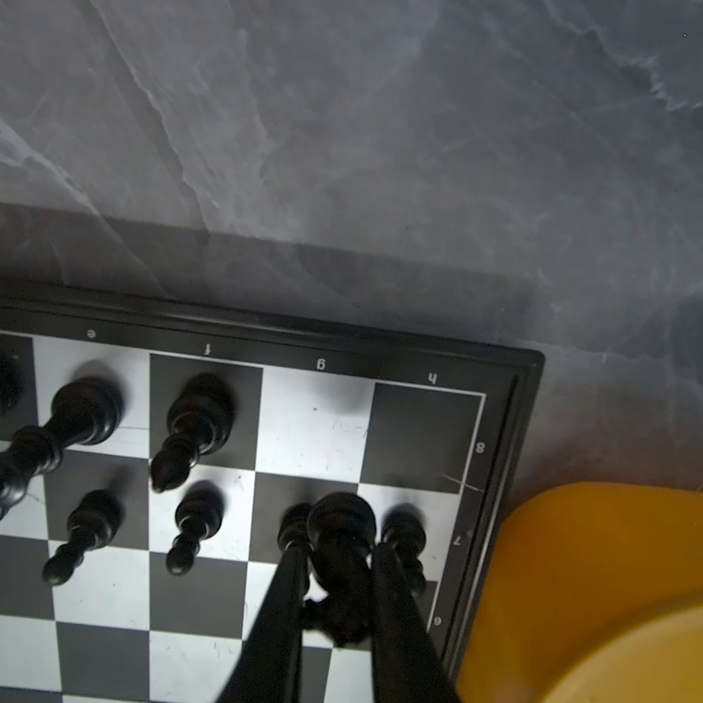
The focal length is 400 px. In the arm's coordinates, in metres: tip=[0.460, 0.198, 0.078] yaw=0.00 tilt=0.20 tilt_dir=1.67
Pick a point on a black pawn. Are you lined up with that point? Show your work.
Black pawn: pixel (97, 516)
Going straight down, the gripper lands at: (331, 565)
Error right in the image ≈ -0.079 m
Error up in the image ≈ -0.015 m (as if seen from straight overhead; perspective puts the point's pixel above the landing spot)
Image right, in the arm's axes = (cos(yaw), sin(yaw)) = (cos(0.00), sin(0.00)) = (1.000, 0.000)
Image up, in the arm's axes = (-sin(yaw), cos(yaw)) = (0.000, 1.000)
Move = error right · image right + error up · image up = -0.079 · (1.000, 0.000) + (-0.015) · (0.000, 1.000) = (-0.079, -0.015) m
New position = tip + move = (0.460, 0.198) + (-0.079, -0.015) = (0.381, 0.183) m
Distance to move = √((-0.079)² + (-0.015)²) = 0.080 m
Lined up (within 0.02 m)? 0.080 ≥ 0.02, so no
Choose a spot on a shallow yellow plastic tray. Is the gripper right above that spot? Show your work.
Shallow yellow plastic tray: pixel (640, 584)
Going straight down, the gripper lands at: (331, 565)
Error right in the image ≈ 0.081 m
Error up in the image ≈ -0.012 m
Image right, in the arm's axes = (cos(yaw), sin(yaw)) = (cos(0.00), sin(0.00)) = (1.000, 0.000)
Image up, in the arm's axes = (-sin(yaw), cos(yaw)) = (0.000, 1.000)
Move = error right · image right + error up · image up = 0.081 · (1.000, 0.000) + (-0.012) · (0.000, 1.000) = (0.081, -0.012) m
New position = tip + move = (0.460, 0.198) + (0.081, -0.012) = (0.541, 0.186) m
Distance to move = √(0.081² + (-0.012)²) = 0.082 m
Lined up (within 0.02 m)? 0.082 ≥ 0.02, so no
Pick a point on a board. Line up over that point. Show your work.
Board: pixel (386, 416)
Going straight down, the gripper lands at: (331, 565)
Error right in the image ≈ 0.017 m
Error up in the image ≈ 0.017 m
Image right, in the arm's axes = (cos(yaw), sin(yaw)) = (cos(0.00), sin(0.00)) = (1.000, 0.000)
Image up, in the arm's axes = (-sin(yaw), cos(yaw)) = (0.000, 1.000)
Move = error right · image right + error up · image up = 0.017 · (1.000, 0.000) + 0.017 · (0.000, 1.000) = (0.017, 0.017) m
New position = tip + move = (0.460, 0.198) + (0.017, 0.017) = (0.477, 0.215) m
Distance to move = √(0.017² + 0.017²) = 0.024 m
Lined up to begin with (within 0.02 m)? 0.024 ≥ 0.02, so no
